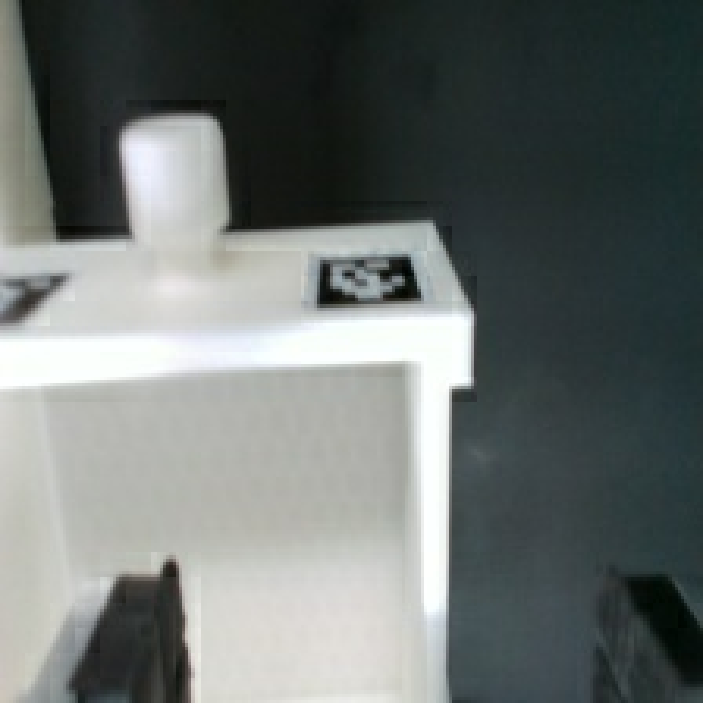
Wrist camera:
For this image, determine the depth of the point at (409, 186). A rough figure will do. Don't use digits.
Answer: Seventeen centimetres
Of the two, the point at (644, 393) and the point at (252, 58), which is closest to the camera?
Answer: The point at (252, 58)
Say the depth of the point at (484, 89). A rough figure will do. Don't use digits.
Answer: Sixteen centimetres
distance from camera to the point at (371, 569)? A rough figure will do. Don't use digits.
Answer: Fourteen centimetres
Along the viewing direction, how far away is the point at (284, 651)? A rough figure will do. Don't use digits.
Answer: Fifteen centimetres
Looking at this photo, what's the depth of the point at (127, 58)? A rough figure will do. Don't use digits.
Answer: Sixteen centimetres
